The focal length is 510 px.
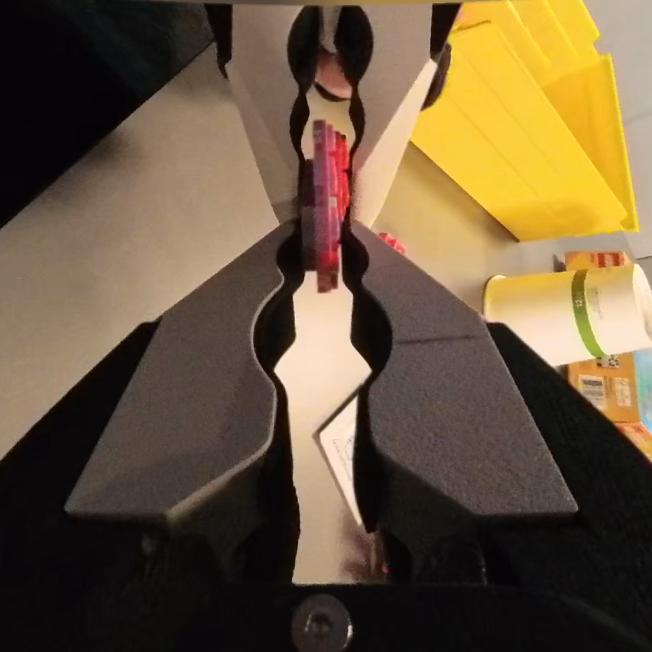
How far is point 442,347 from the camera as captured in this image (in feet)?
0.30

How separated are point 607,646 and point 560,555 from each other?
0.01 m

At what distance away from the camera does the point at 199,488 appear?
2.74 inches

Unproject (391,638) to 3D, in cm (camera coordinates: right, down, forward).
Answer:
(0.6, 2.9, 5.3)

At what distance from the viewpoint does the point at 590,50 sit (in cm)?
49.9

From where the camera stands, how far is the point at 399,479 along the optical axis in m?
0.07

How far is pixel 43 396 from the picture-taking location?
0.17 meters

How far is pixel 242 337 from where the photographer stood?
0.305 ft

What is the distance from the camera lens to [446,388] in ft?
0.27

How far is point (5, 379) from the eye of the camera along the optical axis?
167mm

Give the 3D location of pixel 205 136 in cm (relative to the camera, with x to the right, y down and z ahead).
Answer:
(-5.8, -9.2, 23.8)

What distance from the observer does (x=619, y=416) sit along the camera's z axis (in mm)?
496

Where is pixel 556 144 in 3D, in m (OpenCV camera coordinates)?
(0.162, -0.130, 0.351)

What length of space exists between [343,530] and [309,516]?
27 mm
